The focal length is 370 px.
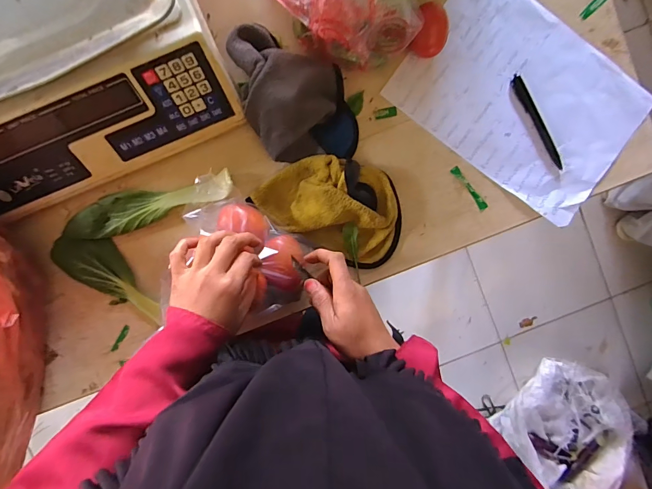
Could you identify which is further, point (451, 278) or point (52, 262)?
point (451, 278)

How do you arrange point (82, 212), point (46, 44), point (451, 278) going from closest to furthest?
point (46, 44) → point (82, 212) → point (451, 278)

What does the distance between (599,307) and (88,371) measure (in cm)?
151.6

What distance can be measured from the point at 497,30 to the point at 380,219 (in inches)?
11.22

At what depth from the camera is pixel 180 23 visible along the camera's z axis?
38.6 centimetres

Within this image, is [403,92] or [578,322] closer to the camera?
[403,92]

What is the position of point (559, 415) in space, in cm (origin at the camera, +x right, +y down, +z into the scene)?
(75.1, 55.2, 120.3)

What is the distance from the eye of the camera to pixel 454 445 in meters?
0.250

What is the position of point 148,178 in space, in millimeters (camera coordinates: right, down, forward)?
(-227, -85, 479)

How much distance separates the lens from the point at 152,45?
38.5cm

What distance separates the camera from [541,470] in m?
1.180

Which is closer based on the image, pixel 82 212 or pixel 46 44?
pixel 46 44

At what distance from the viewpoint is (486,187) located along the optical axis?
0.487m

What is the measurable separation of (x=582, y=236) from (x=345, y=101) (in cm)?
120.4

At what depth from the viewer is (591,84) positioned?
479 mm

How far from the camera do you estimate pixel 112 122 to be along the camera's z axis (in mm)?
418

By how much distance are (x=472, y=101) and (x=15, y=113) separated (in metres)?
0.520

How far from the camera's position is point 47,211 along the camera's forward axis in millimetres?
468

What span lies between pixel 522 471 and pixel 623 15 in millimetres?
1525

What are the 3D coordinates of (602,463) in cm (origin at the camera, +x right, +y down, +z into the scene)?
(89.9, 71.4, 121.6)

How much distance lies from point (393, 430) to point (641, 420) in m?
1.678

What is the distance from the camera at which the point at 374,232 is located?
47.7 cm

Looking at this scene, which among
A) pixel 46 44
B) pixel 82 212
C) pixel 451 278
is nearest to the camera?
pixel 46 44
